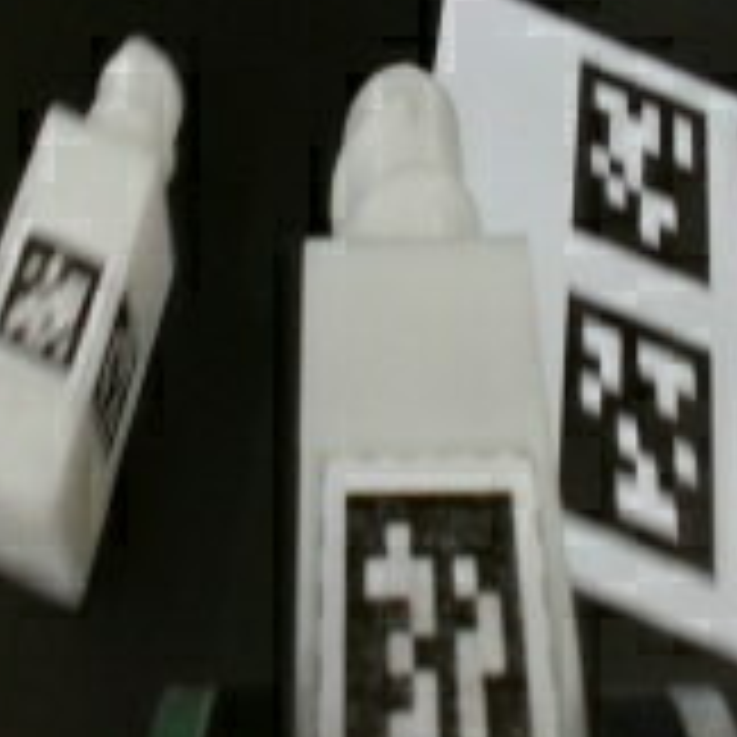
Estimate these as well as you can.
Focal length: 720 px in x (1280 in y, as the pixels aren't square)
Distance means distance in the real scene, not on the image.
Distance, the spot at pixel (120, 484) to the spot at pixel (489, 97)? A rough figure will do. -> 15 cm
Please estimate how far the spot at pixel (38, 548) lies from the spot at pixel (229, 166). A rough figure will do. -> 9 cm
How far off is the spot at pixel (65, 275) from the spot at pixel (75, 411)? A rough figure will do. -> 2 cm
